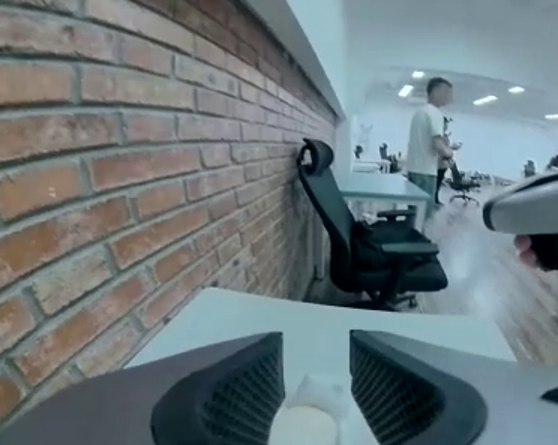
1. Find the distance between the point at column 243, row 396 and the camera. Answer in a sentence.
From where the picture was taken, the point at column 243, row 396 is about 7.5 cm away.
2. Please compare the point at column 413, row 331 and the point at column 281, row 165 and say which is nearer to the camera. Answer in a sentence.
From the camera's viewpoint, the closer of the point at column 413, row 331 and the point at column 281, row 165 is the point at column 413, row 331.
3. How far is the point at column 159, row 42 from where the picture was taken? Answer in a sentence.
The distance between the lens and the point at column 159, row 42 is 30.6 cm.
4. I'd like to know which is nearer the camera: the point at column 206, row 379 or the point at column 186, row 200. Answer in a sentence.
Of the two, the point at column 206, row 379 and the point at column 186, row 200, the one nearest the camera is the point at column 206, row 379.
